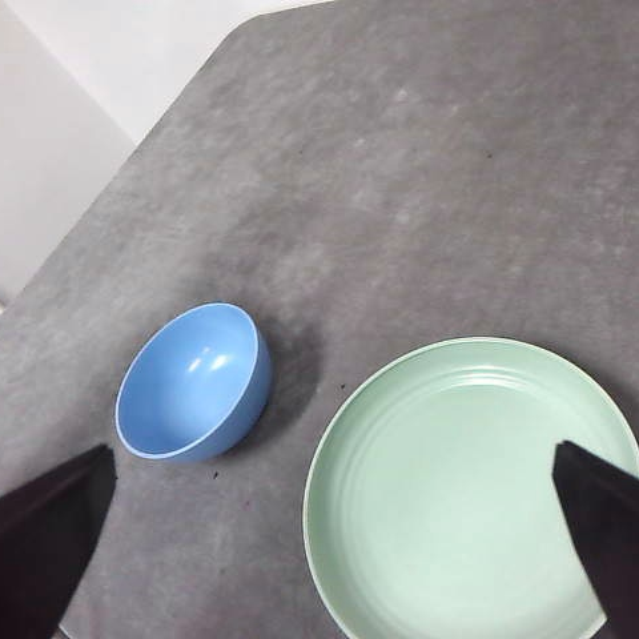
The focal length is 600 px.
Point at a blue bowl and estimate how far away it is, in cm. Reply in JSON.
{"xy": [195, 389], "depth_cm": 52.0}
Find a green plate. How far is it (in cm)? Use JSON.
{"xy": [437, 535], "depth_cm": 35.6}
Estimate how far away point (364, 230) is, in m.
0.547
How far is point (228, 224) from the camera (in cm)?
66.1
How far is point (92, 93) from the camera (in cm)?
139.7
